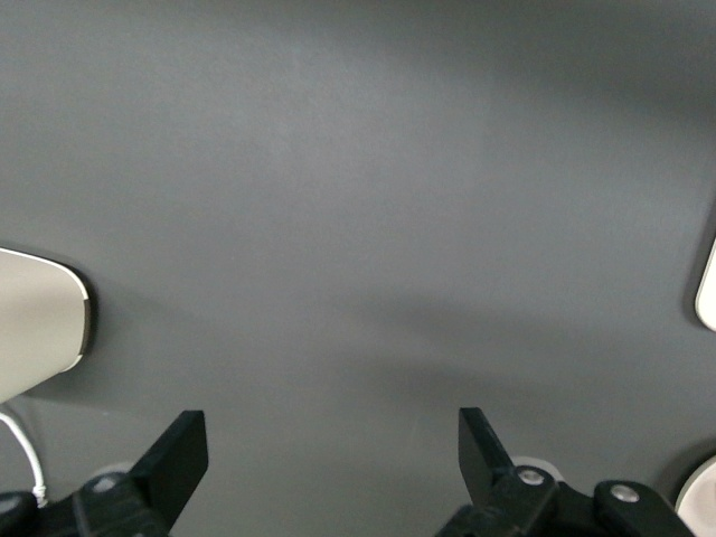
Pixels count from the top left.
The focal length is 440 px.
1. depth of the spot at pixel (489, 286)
48.5 centimeters.
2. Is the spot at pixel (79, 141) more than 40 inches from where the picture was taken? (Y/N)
N.
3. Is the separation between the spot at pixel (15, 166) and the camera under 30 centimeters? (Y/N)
N.
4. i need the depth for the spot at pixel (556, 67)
44.0 centimeters.
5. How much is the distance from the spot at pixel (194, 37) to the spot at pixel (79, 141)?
17.3 centimeters.
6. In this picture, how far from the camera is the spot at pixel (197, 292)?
50.5 centimeters.
